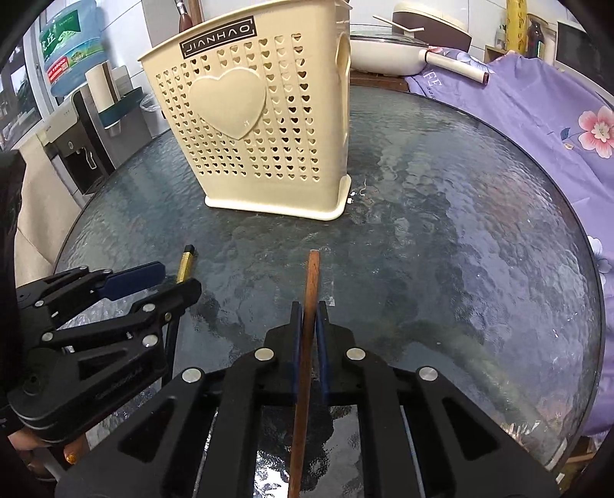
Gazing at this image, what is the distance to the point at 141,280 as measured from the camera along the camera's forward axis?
5.57 inches

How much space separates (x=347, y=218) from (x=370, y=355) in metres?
0.12

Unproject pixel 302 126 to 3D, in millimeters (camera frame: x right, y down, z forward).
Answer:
(-3, -70, 125)

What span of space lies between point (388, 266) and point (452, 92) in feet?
1.97

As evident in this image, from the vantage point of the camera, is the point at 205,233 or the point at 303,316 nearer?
the point at 303,316

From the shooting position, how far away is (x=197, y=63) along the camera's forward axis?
3.86 inches

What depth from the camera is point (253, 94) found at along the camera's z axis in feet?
0.37

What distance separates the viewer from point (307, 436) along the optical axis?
0.309ft

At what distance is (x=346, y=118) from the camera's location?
5.72 inches

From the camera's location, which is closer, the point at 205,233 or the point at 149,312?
the point at 149,312

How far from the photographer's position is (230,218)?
200 mm

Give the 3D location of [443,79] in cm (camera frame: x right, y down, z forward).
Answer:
(36.8, -45.4, 43.4)

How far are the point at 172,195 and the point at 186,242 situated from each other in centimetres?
9.2

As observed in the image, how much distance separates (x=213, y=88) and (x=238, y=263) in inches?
4.85

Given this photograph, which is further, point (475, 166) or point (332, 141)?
point (475, 166)

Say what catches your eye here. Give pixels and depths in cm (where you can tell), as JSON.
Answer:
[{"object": "water dispenser", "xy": [77, 134]}, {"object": "white pan", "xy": [388, 54], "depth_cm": 43.3}, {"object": "brown wooden chopstick", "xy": [311, 284], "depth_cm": 13.6}, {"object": "purple flowered cloth", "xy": [537, 115]}]

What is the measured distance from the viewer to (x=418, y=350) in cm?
11.6

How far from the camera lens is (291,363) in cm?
7.6
